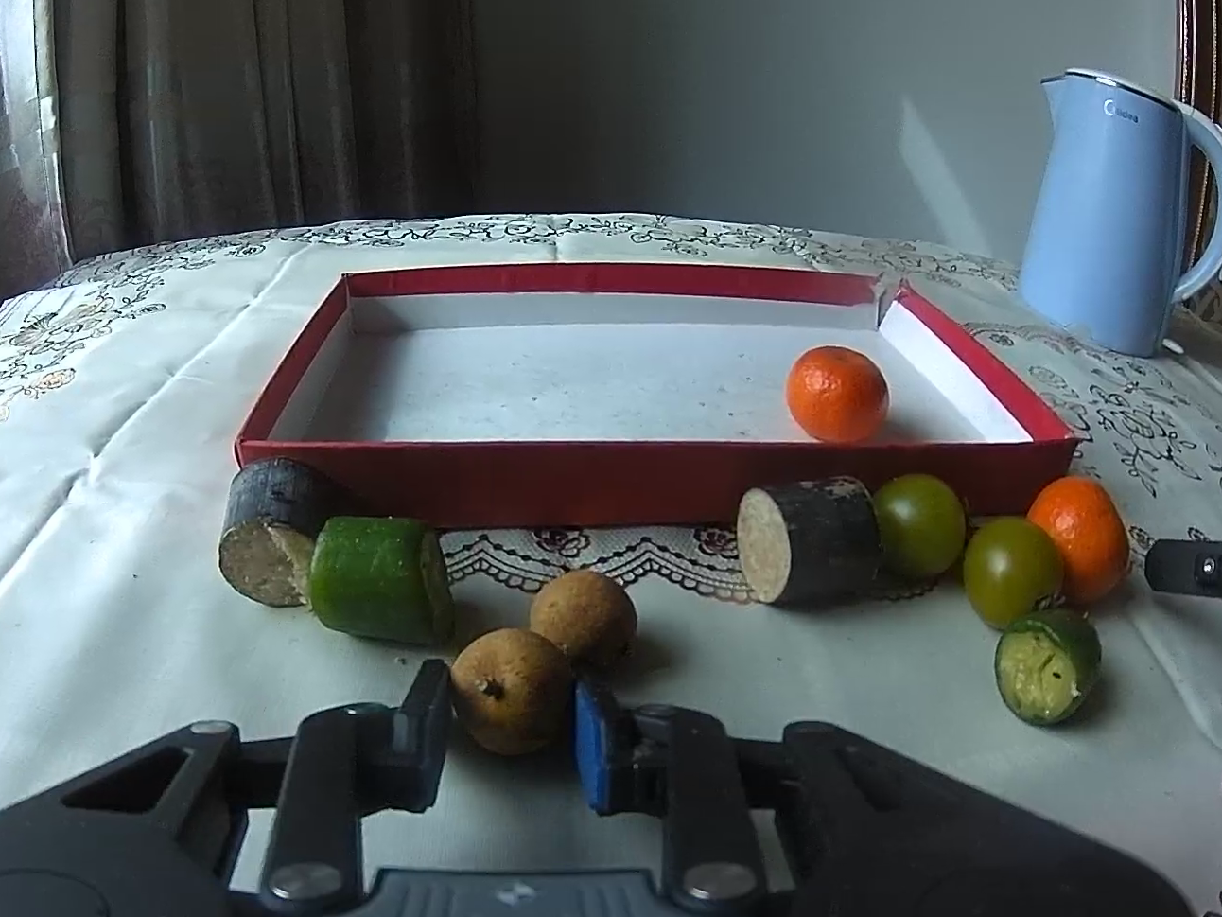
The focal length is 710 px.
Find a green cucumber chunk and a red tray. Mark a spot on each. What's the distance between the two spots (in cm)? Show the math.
Green cucumber chunk: pixel (379, 581), depth ≈ 17.5 cm
Red tray: pixel (489, 394), depth ≈ 30.9 cm
Difference in the image plane ≈ 7.2 cm
Depth difference = 30.9 − 17.5 = 13.4 cm
Straight-line distance = √(difference in the image plane² + depth difference²) = √(7.2² + 13.4²) = 15.2 cm
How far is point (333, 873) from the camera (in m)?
0.06
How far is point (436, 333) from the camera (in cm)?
36.8
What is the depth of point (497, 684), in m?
0.14
